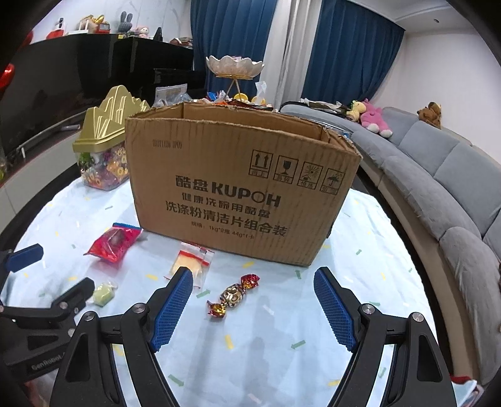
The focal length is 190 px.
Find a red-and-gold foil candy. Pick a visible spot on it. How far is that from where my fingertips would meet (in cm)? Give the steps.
Where the fingertips would meet: at (255, 269), depth: about 12.9 cm
Red-and-gold foil candy: at (232, 296), depth: about 17.4 cm
Ahead = object depth - fingertip depth = 17.4 - 12.9 = 4.5 cm
Right of the fingertips: about -2.2 cm
Down from the fingertips: about 4.1 cm
Total distance = sqrt(ahead^2 + right^2 + down^2) = sqrt(4.5^2 + (-2.2)^2 + 4.1^2) = 6.5 cm
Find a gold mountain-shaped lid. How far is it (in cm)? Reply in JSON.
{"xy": [103, 129], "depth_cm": 23.9}
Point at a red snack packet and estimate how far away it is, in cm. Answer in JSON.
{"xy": [112, 245], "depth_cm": 18.0}
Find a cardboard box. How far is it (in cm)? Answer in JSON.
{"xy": [242, 181], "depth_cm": 17.0}
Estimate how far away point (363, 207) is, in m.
0.370
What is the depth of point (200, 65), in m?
2.029
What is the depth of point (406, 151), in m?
1.387
